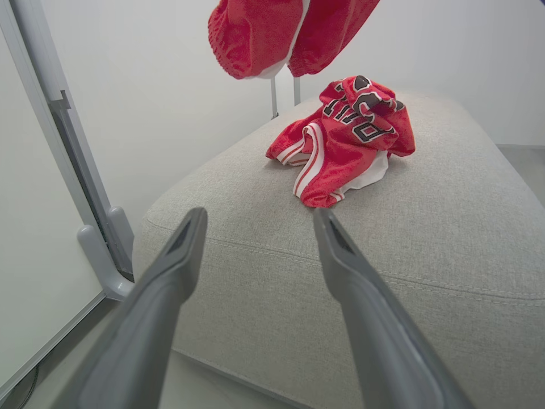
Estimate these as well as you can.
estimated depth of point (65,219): 528 mm
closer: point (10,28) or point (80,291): point (10,28)
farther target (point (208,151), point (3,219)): point (208,151)
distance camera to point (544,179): 924 mm
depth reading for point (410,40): 1013 mm
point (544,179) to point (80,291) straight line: 1408 mm
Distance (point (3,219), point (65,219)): 103 mm
